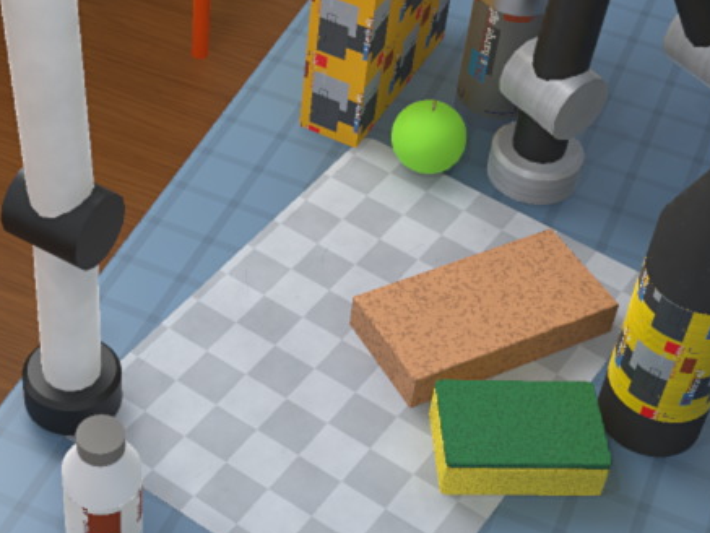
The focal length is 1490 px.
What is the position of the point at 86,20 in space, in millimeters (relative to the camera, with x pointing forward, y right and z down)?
(2573, -467, -430)

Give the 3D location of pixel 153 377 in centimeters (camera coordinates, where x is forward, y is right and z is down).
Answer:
(107.8, -14.6, 8.1)

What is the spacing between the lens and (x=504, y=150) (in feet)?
4.068

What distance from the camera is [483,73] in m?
1.271

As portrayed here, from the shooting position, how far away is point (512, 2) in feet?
3.978

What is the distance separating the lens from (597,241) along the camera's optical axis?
1226mm

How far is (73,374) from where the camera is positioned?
1.006 meters

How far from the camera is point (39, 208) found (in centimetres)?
89.5

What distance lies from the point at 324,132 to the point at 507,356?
290 millimetres

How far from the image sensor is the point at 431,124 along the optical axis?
4.010 ft

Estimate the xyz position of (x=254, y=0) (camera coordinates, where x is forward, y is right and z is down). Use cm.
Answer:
(265.9, -18.0, -47.6)

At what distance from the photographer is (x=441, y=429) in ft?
3.377

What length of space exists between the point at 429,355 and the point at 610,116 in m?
0.373

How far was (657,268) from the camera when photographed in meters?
0.973

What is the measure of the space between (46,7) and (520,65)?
1.668 ft

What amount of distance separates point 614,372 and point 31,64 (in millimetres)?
475
